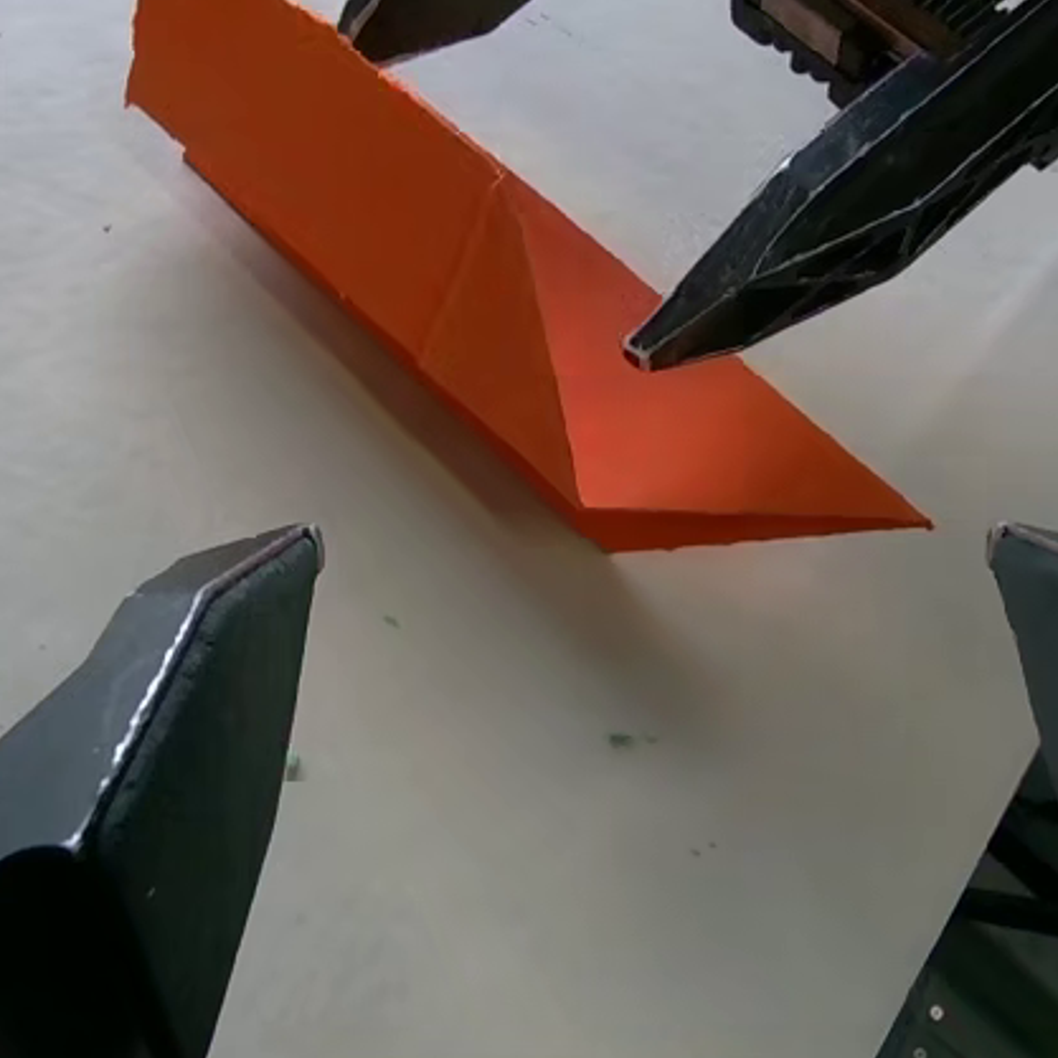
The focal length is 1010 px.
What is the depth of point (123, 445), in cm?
15.7
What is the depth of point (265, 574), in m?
0.086
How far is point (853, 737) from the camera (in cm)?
16.8
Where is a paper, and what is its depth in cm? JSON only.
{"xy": [488, 293], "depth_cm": 14.9}
